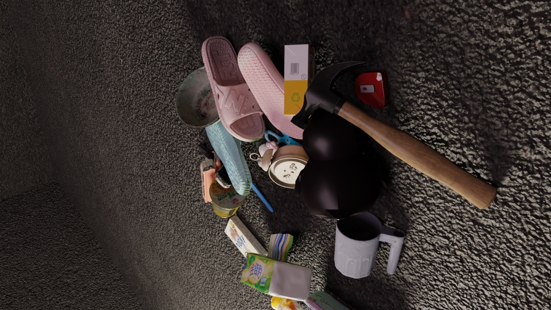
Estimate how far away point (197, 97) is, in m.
0.90
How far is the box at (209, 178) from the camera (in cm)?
106.3
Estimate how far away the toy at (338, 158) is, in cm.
67.0
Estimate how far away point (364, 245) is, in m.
0.71
